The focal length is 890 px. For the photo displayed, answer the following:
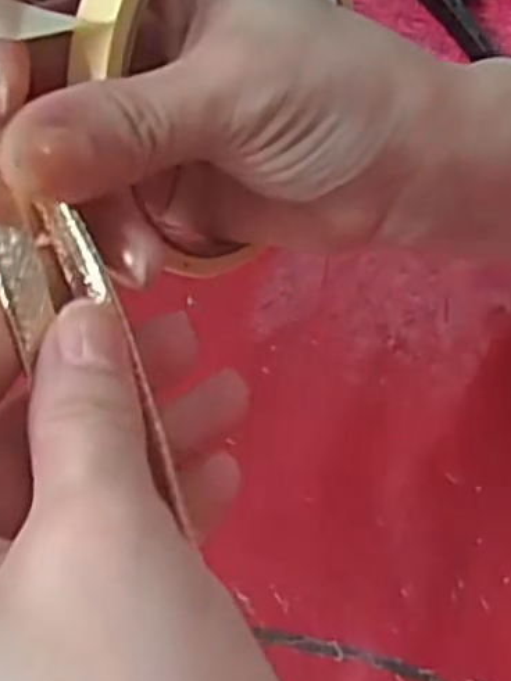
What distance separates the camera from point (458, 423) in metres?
0.330

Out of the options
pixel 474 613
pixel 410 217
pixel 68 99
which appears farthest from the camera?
pixel 474 613

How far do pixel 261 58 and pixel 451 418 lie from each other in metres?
0.198

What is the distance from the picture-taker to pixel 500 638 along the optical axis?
0.293 meters

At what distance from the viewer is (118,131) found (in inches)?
5.93

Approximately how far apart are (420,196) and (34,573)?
0.127m

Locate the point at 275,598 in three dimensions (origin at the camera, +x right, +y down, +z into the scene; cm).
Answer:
(0.7, 8.7, 30.3)

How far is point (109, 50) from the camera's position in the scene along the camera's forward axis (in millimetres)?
164

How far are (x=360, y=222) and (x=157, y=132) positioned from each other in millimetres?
62

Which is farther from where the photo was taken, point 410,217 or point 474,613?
point 474,613

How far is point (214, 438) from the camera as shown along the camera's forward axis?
172mm

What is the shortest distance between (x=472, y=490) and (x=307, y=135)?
18.7cm

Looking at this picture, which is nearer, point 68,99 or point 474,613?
point 68,99

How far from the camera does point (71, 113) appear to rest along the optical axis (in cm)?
14.7

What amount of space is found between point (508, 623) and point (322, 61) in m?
0.205

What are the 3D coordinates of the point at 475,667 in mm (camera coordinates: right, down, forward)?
(71, 106, 290)

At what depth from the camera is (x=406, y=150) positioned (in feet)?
0.604

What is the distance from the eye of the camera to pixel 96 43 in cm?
16.4

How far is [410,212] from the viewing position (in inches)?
8.03

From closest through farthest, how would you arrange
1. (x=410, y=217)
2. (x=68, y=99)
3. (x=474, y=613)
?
1. (x=68, y=99)
2. (x=410, y=217)
3. (x=474, y=613)

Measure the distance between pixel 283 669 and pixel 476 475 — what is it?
96 millimetres

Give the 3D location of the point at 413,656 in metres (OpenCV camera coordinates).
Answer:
(0.051, 0.103, 0.292)
